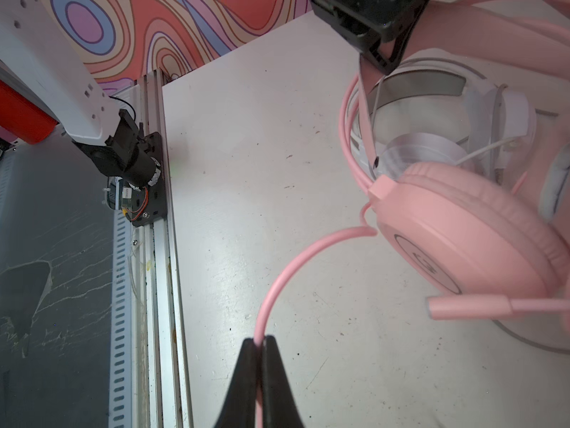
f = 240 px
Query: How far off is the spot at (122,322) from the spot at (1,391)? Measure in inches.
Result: 9.9 in
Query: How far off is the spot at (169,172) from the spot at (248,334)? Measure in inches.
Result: 13.0 in
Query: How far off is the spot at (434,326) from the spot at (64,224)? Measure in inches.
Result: 26.7 in
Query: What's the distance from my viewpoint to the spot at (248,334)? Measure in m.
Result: 0.335 m
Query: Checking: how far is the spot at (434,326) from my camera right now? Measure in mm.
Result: 305 mm
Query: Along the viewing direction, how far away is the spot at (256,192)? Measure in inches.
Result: 16.2 in
